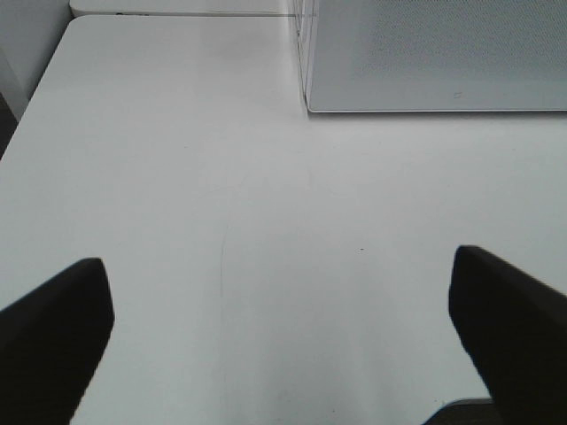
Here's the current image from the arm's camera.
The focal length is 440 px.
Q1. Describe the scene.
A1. A mostly bare, pale surface fills the view, with a few faint marks on it. A grey, boxy object with a flat face stands at the top right. Dark shapes that look like gripper fingers come in from the lower left and lower right.

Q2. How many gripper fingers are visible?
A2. Two fingers

Q3. Compute the depth of the point at (433, 53) in camera coordinates.
A3. 499 mm

Q4. Quick one: the desk at (178, 159) nearer the lens than the spot at pixel (106, 301)? Reply YES or NO.
A4. NO

Q5. please estimate depth for the spot at pixel (174, 24)
A5. 712 mm

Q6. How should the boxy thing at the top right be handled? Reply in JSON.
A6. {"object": "grey boxy object", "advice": "approach slowly and avoid bumping its flat face; do not try to grip the whole body"}

Q7. Looking at this photo, what's the depth of the spot at pixel (216, 312)?
A7. 388 mm

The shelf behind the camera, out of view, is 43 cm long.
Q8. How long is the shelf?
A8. The shelf is 43 cm long.

